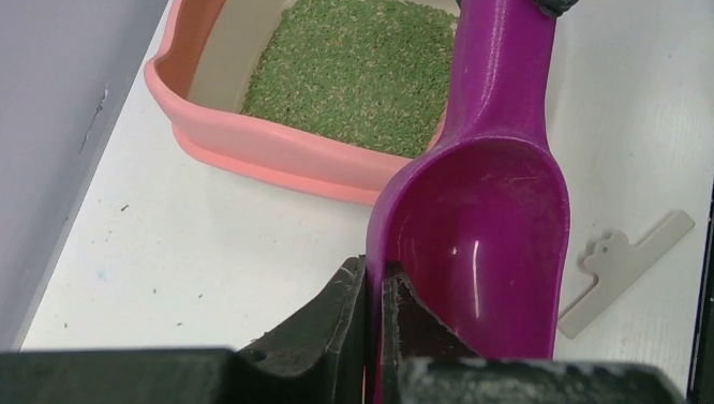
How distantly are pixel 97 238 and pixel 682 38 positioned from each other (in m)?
0.692

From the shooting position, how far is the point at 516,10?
0.372 ft

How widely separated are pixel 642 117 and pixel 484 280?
1.221ft

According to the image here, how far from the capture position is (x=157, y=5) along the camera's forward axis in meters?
0.720

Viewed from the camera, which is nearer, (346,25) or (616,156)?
(616,156)

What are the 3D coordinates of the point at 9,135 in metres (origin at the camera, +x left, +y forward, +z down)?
(0.405, 0.575, -0.077)

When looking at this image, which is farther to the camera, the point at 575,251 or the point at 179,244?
the point at 179,244

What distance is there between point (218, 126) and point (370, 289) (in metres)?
0.328

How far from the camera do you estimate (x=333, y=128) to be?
523 millimetres

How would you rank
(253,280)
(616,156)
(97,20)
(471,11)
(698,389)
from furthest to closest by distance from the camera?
(97,20) → (253,280) → (616,156) → (698,389) → (471,11)

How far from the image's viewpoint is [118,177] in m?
0.617

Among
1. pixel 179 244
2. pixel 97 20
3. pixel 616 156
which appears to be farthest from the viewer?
pixel 97 20

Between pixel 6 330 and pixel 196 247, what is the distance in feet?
0.901

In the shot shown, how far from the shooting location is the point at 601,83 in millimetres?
446

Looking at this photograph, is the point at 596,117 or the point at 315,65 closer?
the point at 596,117

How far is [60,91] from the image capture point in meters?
0.621

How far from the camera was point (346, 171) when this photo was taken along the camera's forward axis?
1.281 ft

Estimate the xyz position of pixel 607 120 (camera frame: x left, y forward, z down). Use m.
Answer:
(-0.243, 0.433, -0.079)

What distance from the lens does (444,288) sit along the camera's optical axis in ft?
0.499

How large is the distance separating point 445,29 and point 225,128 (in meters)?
0.272

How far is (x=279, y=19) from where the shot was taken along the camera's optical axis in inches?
23.53

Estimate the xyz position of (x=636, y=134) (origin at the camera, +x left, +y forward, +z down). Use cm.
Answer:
(-26.5, 42.0, -6.4)

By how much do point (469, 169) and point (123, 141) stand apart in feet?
1.985
